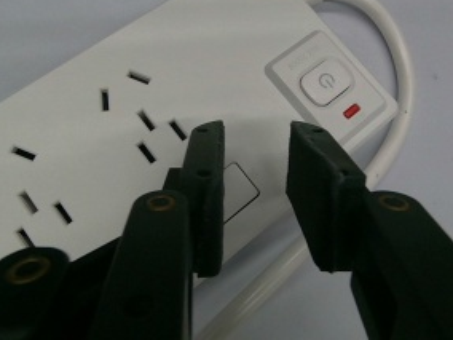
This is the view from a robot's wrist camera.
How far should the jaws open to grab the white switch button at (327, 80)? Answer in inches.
roughly 0.5 inches
